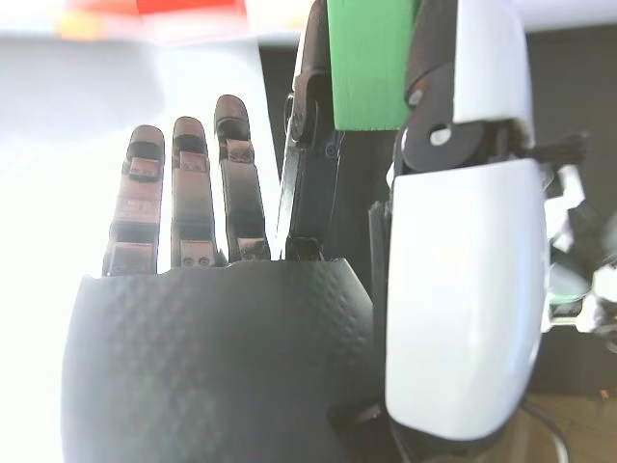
* **depth at the spot at column 232, row 54:** 51.0 cm
* **the spot at column 548, row 79 depth (from camera):** 51.5 cm
* **camera range to the spot at column 564, row 49:** 49.2 cm
